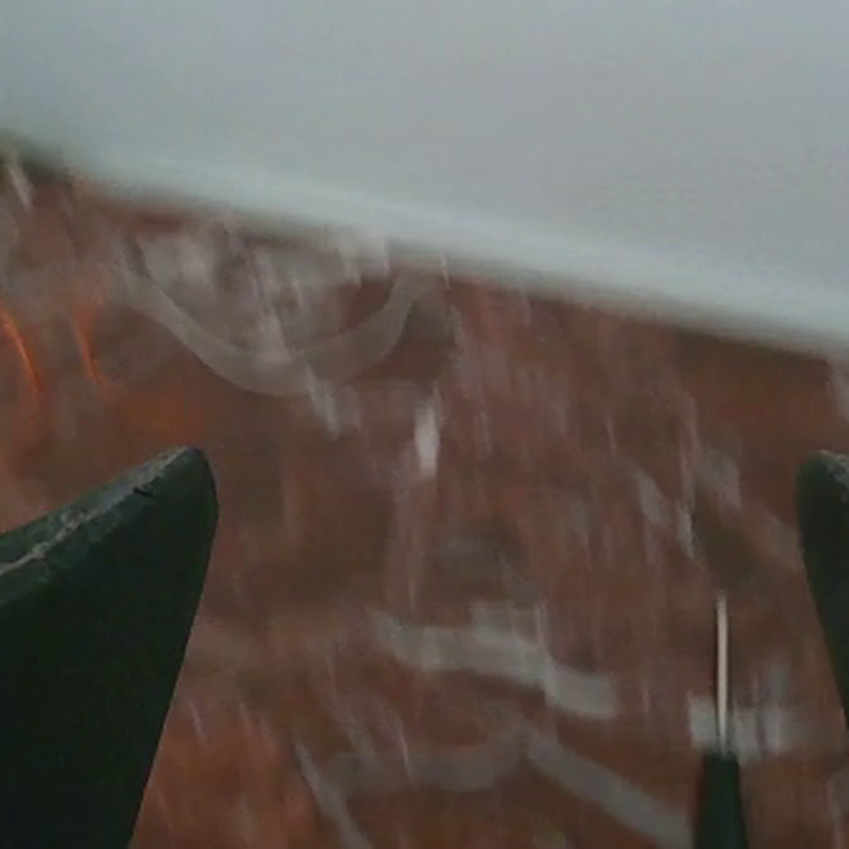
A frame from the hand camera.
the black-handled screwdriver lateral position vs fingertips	right 90 millimetres
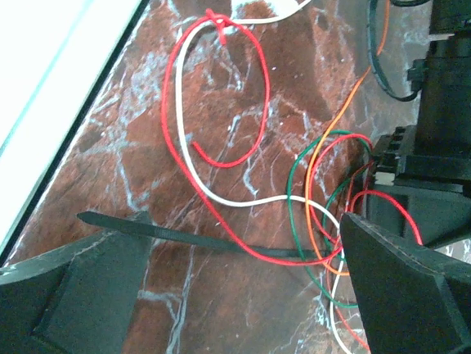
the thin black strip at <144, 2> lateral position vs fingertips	left 43 millimetres
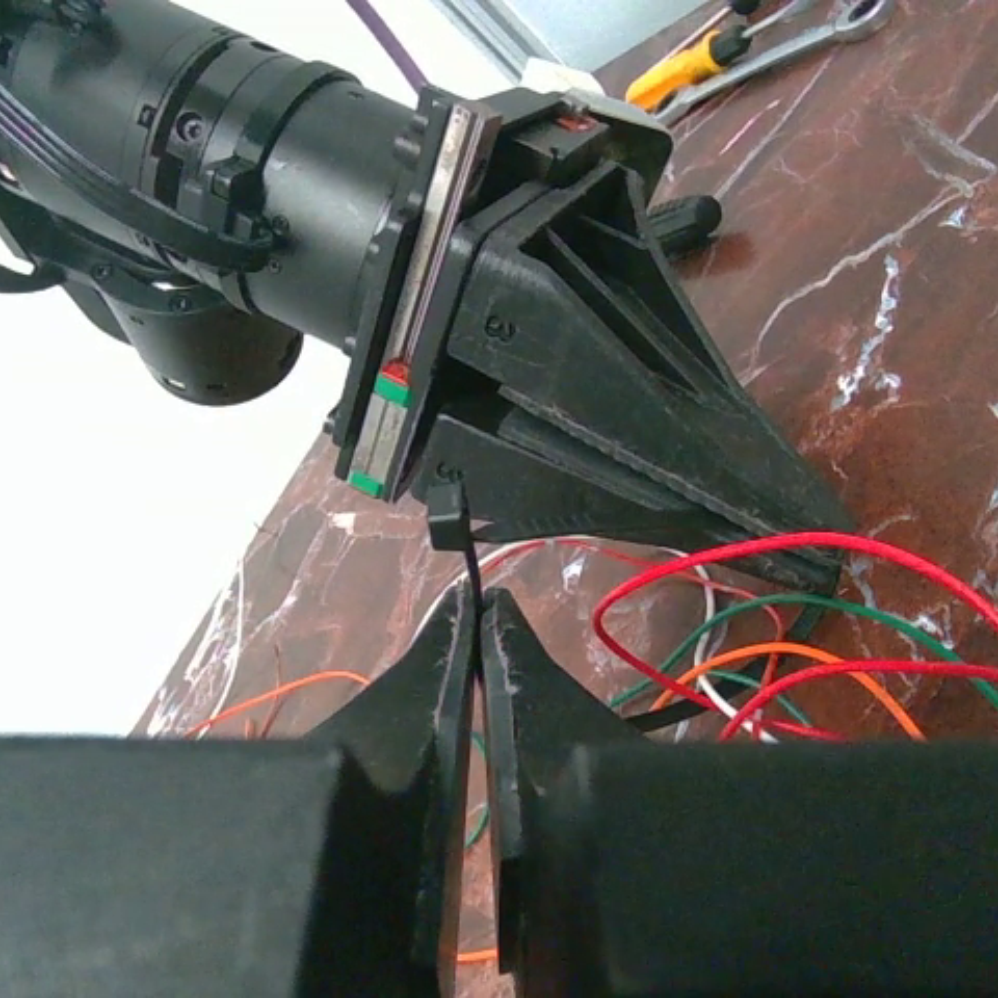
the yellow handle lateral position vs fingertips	right 111 millimetres
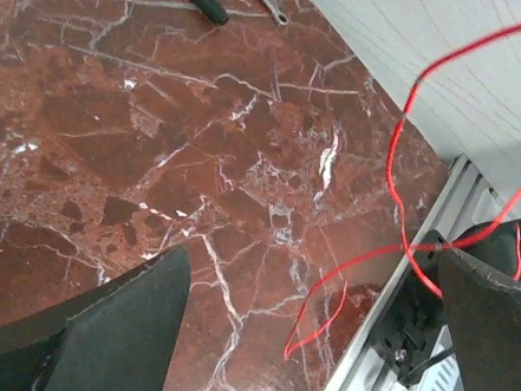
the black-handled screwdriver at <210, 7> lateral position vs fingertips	left 108 millimetres
